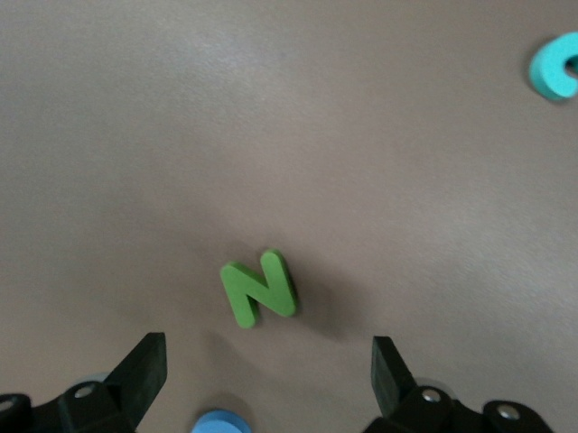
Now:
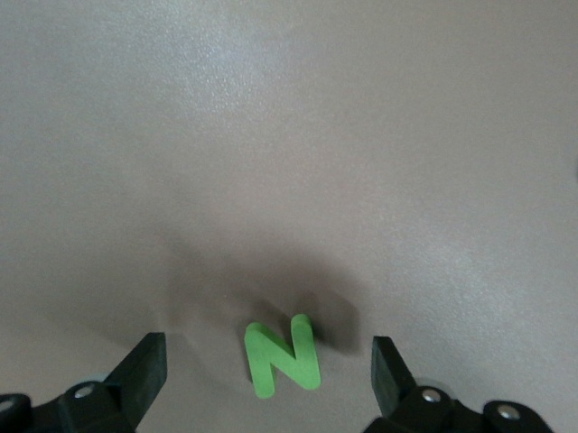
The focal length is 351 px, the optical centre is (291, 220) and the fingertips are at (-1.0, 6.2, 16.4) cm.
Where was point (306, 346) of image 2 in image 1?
[277, 275]
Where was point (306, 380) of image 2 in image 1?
[281, 307]
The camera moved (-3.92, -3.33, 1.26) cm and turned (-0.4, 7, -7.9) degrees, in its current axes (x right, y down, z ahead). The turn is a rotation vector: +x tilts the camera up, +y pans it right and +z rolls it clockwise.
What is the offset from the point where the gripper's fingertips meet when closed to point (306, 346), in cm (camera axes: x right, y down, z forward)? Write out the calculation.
Same point in image 1: (277, 275)
Lens distortion: small
Without the rotation = (277, 275) rotated by (0.4, -7, 7.9) degrees = (226, 268)
Disparity in x = 226 - 306 = -80 px
Pixels from centre = 226 - 291 = -65 px
Depth = (focal length × move right - pixels from centre × move ahead) / disparity = (351 × (-3.92) - (-65) × 1.26) / (-80) = (-1375.92 - (-81.9)) / (-80) = -1294.02 / (-80) = 16.2 cm
Right of the camera = (x - centre x) × depth / focal length = (306 - 291) × 16.2 / 351 = 0.7 cm
Down from the camera = (y - centre y) × depth / focal length = (346 - 220) × 16.2 / 351 = 5.8 cm
From the fingertips = (right, down, depth) - fingertips = (0.7, 5.8, 16.2) - (-1.0, 6.2, 16.4) = (1.7, -0.4, -0.2) cm
Between the fingers? yes
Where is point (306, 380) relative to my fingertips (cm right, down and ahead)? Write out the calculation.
Same point in image 1: (281, 307)
Lens distortion: small
Without the rotation = (281, 307) rotated by (0.4, -7, 7.9) degrees = (226, 300)
Disparity in x = 226 - 306 = -80 px
Pixels from centre = 226 - 291 = -65 px
Depth = (focal length × move right - pixels from centre × move ahead) / disparity = (351 × (-3.92) - (-65) × 1.26) / (-80) = (-1375.92 - (-81.9)) / (-80) = -1294.02 / (-80) = 16.2 cm
Right of the camera = (x - centre x) × depth / focal length = (306 - 291) × 16.2 / 351 = 0.7 cm
Down from the camera = (y - centre y) × depth / focal length = (380 - 220) × 16.2 / 351 = 7.4 cm
From the fingertips = (right, down, depth) - fingertips = (0.7, 7.4, 16.2) - (-1.0, 6.2, 16.4) = (1.7, 1.2, -0.2) cm
Between the fingers? maybe
